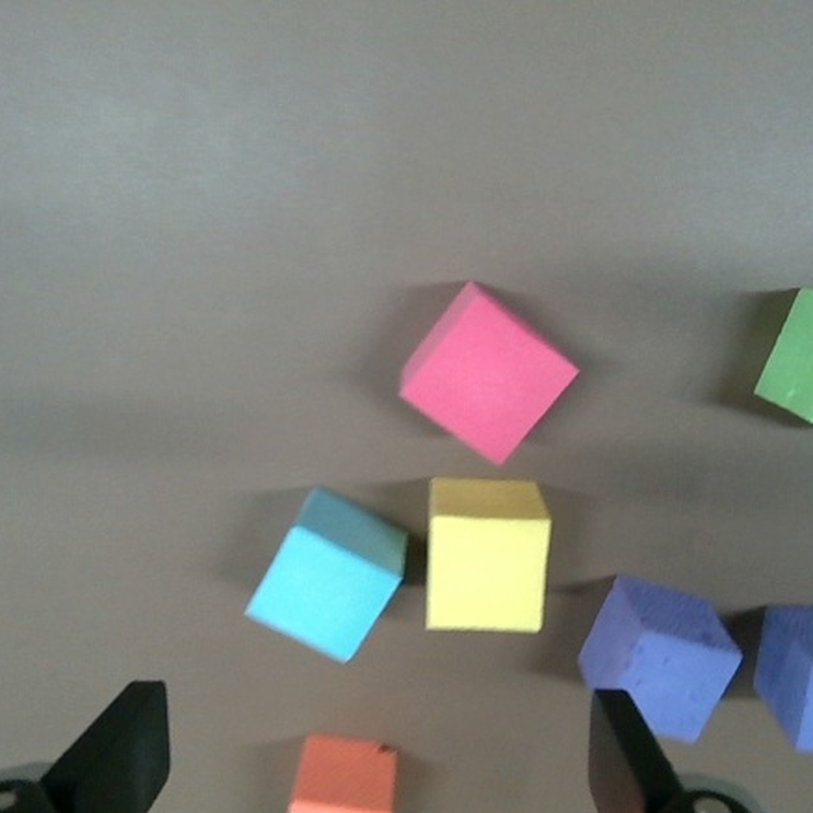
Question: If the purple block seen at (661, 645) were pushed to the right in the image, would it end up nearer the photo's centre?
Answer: no

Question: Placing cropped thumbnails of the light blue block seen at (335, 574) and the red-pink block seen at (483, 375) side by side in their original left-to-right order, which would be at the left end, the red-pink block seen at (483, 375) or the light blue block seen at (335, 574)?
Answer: the light blue block

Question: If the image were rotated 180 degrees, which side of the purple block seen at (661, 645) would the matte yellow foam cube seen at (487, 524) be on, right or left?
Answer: right

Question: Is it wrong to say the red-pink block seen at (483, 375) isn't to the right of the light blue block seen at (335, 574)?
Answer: yes

